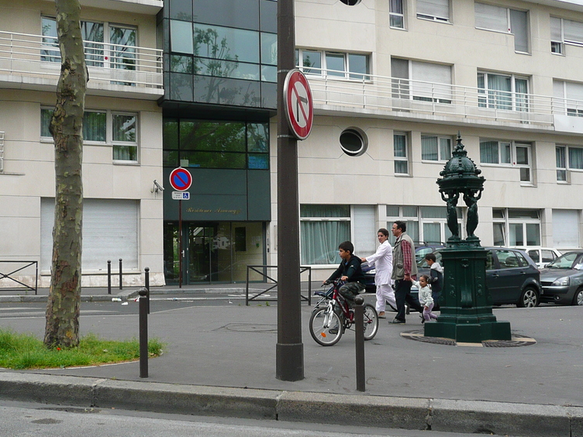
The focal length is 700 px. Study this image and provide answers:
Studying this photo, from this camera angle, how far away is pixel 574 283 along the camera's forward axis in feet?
57.9

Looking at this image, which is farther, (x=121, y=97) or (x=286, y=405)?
(x=121, y=97)

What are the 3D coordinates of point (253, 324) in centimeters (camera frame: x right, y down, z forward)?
(-66, 182, 1200)

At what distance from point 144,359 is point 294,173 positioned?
7.88ft

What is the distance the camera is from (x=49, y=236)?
22072mm

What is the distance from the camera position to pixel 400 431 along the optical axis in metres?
5.86

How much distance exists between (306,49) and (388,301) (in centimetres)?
1582

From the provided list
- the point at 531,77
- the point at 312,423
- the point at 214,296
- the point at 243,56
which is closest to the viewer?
the point at 312,423

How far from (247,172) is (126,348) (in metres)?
16.7

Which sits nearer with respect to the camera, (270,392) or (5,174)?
(270,392)

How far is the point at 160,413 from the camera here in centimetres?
635

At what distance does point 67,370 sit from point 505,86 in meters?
26.9

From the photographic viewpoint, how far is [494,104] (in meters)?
29.8

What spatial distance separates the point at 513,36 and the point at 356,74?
8466 millimetres

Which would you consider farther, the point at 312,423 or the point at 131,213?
the point at 131,213

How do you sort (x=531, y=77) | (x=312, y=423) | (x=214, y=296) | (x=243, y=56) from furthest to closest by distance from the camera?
(x=531, y=77) > (x=243, y=56) > (x=214, y=296) > (x=312, y=423)

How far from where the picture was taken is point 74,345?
8080 mm

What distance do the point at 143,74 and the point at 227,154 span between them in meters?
3.96

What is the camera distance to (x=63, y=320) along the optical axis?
26.4 ft

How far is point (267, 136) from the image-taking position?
25321 mm

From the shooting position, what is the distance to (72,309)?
808 centimetres

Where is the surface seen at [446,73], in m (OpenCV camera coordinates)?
(6.44, -6.02, 28.92)

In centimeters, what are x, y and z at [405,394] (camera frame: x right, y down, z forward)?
(104, 162, 639)
